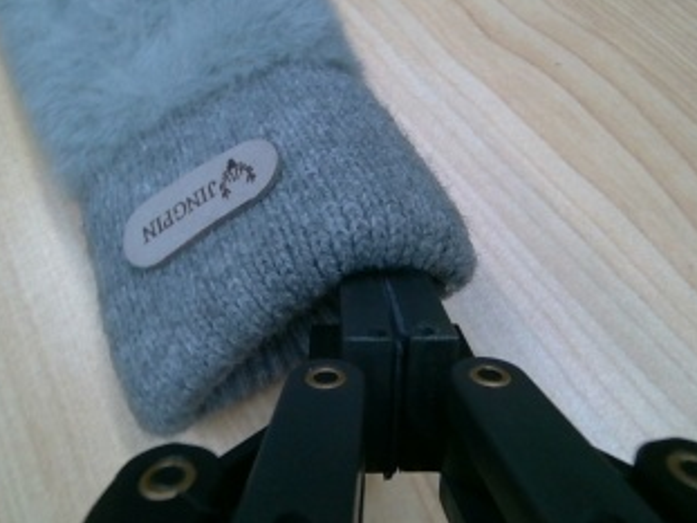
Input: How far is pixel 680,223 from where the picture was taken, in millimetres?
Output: approx. 139 millimetres
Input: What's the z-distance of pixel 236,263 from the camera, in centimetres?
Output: approx. 10.9 centimetres
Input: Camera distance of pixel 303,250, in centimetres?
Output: approx. 9.0 centimetres
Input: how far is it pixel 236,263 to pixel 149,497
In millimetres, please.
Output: approx. 62 millimetres
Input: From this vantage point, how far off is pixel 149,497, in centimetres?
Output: approx. 5.2 centimetres
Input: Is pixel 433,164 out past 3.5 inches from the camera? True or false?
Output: true
